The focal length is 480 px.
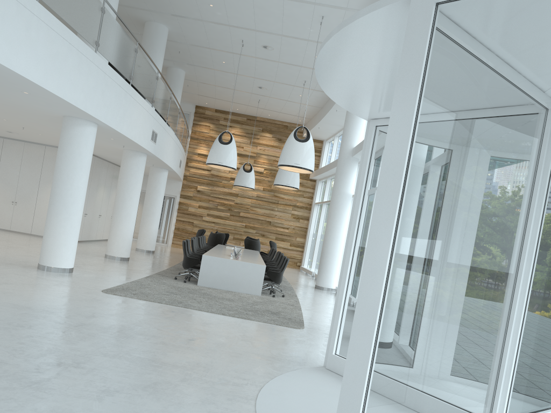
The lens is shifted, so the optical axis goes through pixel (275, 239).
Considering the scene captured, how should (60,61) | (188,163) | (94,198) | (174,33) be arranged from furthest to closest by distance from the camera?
1. (188,163)
2. (94,198)
3. (174,33)
4. (60,61)

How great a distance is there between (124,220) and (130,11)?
18.4 ft

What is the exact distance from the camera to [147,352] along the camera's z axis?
5285 mm

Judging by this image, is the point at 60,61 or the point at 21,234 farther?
the point at 21,234

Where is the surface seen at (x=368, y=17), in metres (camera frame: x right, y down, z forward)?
(0.64, -1.52, 3.27)

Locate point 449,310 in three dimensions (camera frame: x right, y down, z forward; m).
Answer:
(0.94, 0.38, 2.58)

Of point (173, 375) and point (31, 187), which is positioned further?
point (31, 187)

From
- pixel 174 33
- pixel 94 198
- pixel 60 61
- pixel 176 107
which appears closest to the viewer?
pixel 60 61

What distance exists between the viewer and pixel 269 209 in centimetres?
2238

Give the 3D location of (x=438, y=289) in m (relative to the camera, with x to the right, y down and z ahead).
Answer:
(0.90, 0.27, 2.62)

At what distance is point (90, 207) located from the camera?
17117 mm

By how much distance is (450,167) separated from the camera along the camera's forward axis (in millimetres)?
2643

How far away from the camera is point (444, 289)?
8.53 feet

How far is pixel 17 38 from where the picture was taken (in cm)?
647

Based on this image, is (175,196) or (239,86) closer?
(239,86)

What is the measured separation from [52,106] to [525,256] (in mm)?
8628

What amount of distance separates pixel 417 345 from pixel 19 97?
27.3 feet

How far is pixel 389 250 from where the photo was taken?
2818mm

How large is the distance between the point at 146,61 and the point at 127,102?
5.04 ft

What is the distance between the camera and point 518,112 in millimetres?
2470

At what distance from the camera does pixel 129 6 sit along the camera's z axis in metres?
12.4

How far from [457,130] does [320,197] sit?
19.4m

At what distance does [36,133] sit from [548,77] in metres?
13.8
